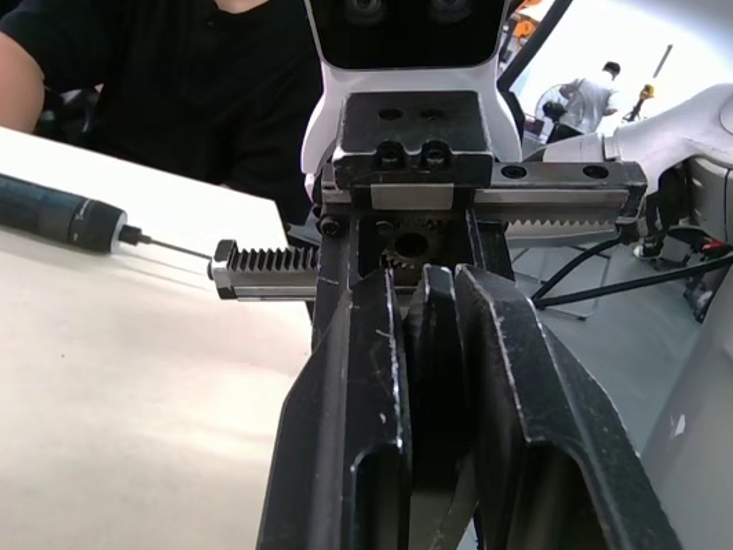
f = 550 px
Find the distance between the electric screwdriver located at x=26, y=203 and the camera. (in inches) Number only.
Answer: 16.3
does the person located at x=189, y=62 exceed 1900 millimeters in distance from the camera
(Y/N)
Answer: N.
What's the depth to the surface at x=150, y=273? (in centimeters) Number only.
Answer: 44.0
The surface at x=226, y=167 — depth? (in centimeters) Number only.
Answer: 89.4
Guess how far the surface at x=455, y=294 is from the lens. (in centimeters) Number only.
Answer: 7.9
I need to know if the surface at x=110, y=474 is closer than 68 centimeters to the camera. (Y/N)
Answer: Y.
